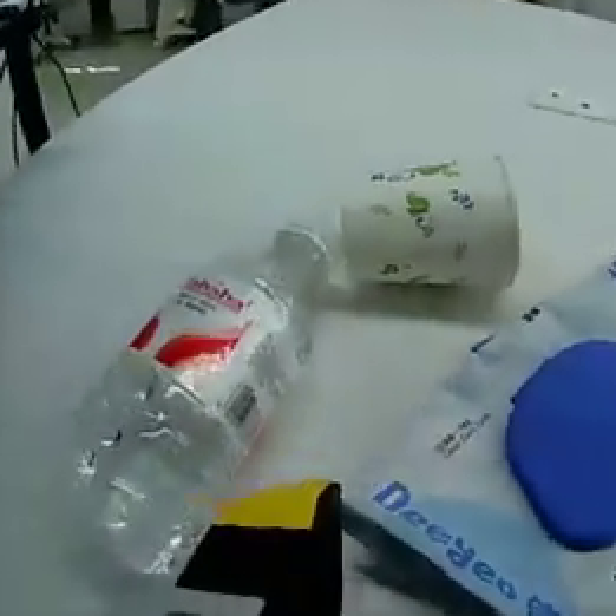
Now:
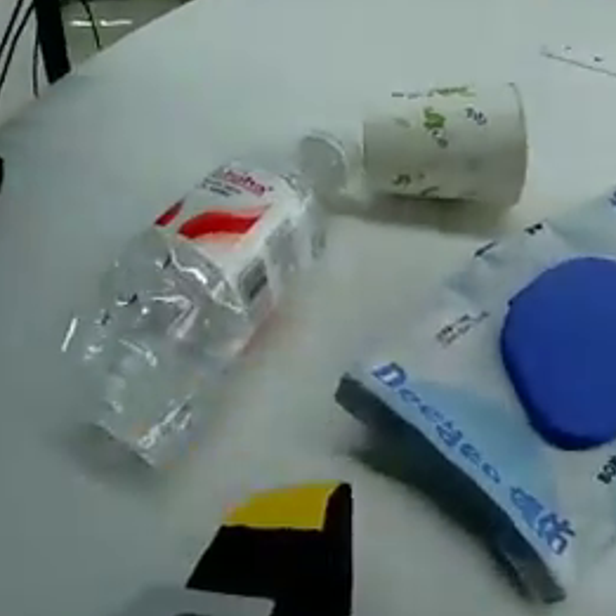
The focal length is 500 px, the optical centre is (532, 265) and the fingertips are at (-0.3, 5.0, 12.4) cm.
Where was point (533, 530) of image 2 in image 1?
out of view
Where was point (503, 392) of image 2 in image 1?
[512, 499]
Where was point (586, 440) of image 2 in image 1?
[600, 539]
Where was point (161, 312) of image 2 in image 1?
[150, 443]
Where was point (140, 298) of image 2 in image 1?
[126, 435]
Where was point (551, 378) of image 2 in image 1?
[560, 479]
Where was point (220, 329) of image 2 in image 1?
[212, 454]
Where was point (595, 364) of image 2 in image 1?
[605, 460]
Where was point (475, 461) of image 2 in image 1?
[489, 579]
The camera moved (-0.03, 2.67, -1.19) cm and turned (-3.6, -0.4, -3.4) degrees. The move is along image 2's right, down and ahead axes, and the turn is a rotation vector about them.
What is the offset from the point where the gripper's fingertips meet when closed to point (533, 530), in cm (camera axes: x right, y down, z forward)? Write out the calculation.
In image 1: out of view, so can't triangulate
Depth ≈ 14.8 cm
Right of the camera ≈ 0.0 cm
Down from the camera ≈ 8.7 cm
From the fingertips = (right, down, depth) - fingertips = (0.0, 8.7, 14.8) - (-0.3, 5.0, 12.4) = (0.3, 3.7, 2.4) cm
If I closed now, would that point be between the fingertips? no
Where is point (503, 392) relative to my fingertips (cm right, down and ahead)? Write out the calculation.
In image 1: (512, 499)
Lens distortion: too large to triangulate
Depth ≈ 19.1 cm
Right of the camera = (x - centre x) * depth / focal length = (503 - 532) * 19.1 / 500 = -1.1 cm
Down from the camera = (y - centre y) * depth / focal length = (392 - 265) * 19.1 / 500 = 4.9 cm
From the fingertips = (right, down, depth) - fingertips = (-1.1, 4.9, 19.1) - (-0.3, 5.0, 12.4) = (-0.8, -0.1, 6.7) cm
If I closed now, would that point be between the fingertips? no
